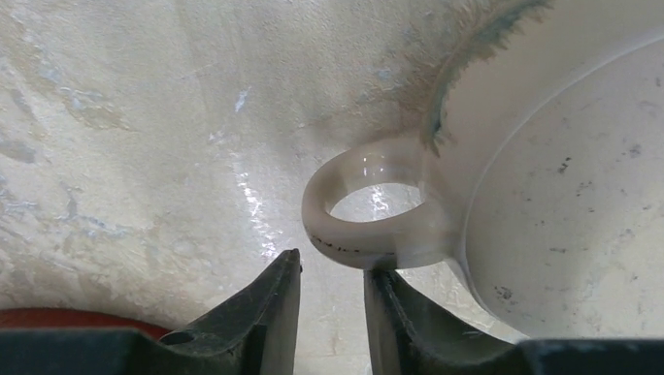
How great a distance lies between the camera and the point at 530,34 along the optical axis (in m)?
0.087

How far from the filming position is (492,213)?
9.8 cm

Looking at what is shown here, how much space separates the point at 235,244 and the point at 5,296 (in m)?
0.131

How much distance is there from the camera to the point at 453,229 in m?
0.106

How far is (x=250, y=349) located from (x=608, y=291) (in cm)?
8.5

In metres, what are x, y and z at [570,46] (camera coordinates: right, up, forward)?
(0.046, 0.027, 0.082)

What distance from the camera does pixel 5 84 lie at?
156mm

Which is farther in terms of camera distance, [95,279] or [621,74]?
[95,279]

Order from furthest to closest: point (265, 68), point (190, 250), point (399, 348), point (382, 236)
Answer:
point (190, 250) > point (265, 68) > point (382, 236) > point (399, 348)

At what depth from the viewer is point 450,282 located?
0.201 meters

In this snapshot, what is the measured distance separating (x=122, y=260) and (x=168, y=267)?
0.071 feet

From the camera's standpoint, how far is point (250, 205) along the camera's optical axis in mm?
182

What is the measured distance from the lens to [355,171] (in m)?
0.156

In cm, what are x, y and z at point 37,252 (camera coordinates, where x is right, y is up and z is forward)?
(-14.0, -3.1, 19.9)

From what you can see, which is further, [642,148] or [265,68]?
[265,68]

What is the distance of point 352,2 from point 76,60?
0.325 ft

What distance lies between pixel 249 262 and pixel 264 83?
8.6 cm

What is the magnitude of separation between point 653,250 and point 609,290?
1.3 cm

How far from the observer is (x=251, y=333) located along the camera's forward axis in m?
0.076

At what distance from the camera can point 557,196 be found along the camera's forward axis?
0.297ft

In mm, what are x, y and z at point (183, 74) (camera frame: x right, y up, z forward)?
(-53, 40, 153)

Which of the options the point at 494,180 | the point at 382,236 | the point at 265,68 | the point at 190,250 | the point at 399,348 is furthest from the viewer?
the point at 190,250

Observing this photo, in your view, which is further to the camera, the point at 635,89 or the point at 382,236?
the point at 382,236
